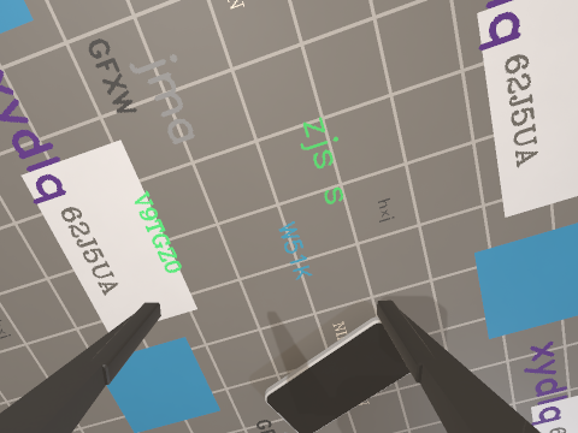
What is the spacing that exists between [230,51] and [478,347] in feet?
1.138

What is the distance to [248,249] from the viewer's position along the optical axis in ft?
0.835

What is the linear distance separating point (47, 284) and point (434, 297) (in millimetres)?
356

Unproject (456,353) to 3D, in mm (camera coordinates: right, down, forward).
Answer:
(164, 134, 287)

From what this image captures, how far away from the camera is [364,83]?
0.731ft

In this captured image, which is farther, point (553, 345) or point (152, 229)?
point (553, 345)

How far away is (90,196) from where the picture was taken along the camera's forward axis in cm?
23.9

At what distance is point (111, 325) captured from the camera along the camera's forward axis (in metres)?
0.270

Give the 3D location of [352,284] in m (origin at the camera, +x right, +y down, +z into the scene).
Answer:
(0.057, 0.063, 0.266)

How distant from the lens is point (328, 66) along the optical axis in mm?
219

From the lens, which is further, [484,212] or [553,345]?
[553,345]

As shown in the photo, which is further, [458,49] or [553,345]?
[553,345]

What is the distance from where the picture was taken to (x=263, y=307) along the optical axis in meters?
0.269

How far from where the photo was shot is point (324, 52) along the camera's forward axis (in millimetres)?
217

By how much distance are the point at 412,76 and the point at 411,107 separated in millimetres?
23

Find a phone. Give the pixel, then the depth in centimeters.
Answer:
(337, 379), 28.2 centimeters

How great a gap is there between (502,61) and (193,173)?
25.4cm

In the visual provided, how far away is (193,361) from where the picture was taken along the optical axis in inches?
11.13
